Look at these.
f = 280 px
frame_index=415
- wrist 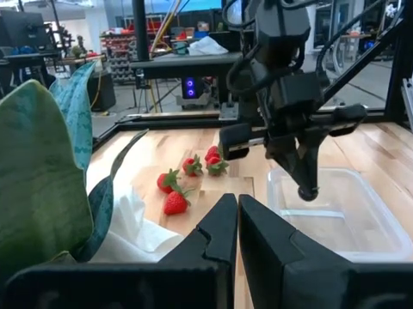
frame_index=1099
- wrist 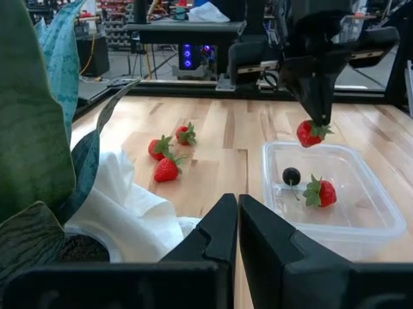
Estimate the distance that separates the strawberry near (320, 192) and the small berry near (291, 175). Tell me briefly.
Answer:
~0.052 m
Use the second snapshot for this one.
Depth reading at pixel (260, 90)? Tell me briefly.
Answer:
It's about 0.741 m away.
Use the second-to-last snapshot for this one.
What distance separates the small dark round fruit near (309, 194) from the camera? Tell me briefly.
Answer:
0.346 m from the camera.
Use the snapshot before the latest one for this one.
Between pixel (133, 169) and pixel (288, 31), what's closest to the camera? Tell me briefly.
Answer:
Pixel (288, 31).
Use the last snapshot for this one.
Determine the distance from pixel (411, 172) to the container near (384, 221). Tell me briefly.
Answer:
That's roughly 0.212 m.
